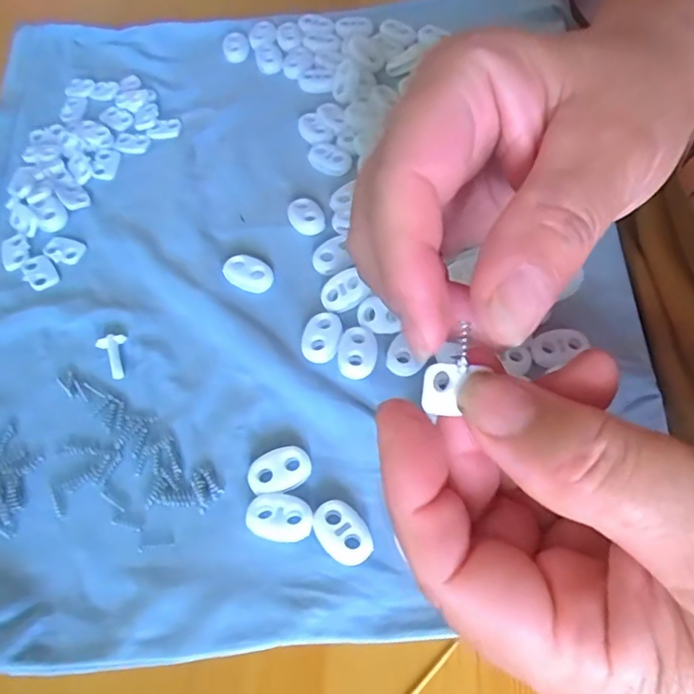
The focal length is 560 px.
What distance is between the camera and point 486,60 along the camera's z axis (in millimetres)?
133

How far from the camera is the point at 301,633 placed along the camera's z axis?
0.170 meters

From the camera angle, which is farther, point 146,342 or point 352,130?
point 352,130

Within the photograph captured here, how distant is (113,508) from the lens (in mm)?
195

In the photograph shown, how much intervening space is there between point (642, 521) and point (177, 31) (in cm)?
35.4

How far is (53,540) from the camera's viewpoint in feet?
0.629

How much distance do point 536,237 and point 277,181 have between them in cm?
17.5

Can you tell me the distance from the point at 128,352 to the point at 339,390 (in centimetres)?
8.9

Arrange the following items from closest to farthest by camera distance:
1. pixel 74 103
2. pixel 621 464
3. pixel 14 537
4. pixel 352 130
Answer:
pixel 621 464
pixel 14 537
pixel 352 130
pixel 74 103

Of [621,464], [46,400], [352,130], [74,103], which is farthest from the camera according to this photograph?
[74,103]

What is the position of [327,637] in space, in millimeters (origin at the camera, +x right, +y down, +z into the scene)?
(-6, 90, 171)

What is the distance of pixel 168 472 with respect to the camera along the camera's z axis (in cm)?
20.0

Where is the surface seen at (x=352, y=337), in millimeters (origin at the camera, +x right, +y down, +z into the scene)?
(2, -4, 219)

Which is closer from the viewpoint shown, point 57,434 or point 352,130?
point 57,434

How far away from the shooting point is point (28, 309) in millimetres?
238

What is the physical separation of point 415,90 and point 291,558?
14.5cm

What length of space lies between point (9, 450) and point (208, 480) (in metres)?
0.078

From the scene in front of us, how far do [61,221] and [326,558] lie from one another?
0.652 ft

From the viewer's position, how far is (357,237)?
148 millimetres

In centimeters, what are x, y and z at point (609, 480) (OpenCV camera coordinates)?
(5.1, 2.6, 10.7)

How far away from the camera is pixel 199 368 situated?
0.729 ft

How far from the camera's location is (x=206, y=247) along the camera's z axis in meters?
0.249

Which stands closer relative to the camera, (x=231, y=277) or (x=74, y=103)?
(x=231, y=277)
